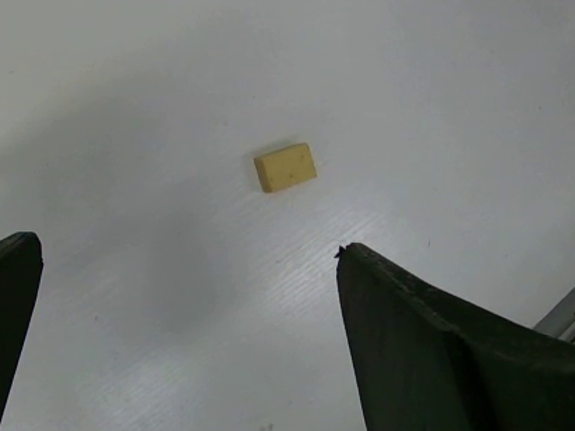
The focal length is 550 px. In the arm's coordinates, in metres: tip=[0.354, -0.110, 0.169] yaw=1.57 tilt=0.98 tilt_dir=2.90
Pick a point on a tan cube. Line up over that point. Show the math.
Tan cube: pixel (284, 169)
Going straight down, the gripper lands at: (98, 235)
Error right in the picture: about 0.105 m
Error up in the picture: about 0.038 m
Picture right, in the arm's axes = (cos(yaw), sin(yaw)) = (cos(1.57), sin(1.57)) = (0.001, 1.000)
Picture up, in the arm's axes = (-sin(yaw), cos(yaw)) = (-1.000, 0.001)
Move = error right * picture right + error up * picture up = 0.105 * (0.001, 1.000) + 0.038 * (-1.000, 0.001) = (-0.038, 0.105) m
Goal = tip + move = (0.354, -0.110) + (-0.038, 0.105) = (0.316, -0.005) m
Distance to move = sqrt((-0.038)^2 + 0.105^2) = 0.112 m
Lined up already (within 0.02 m)? 0.112 >= 0.02, so no
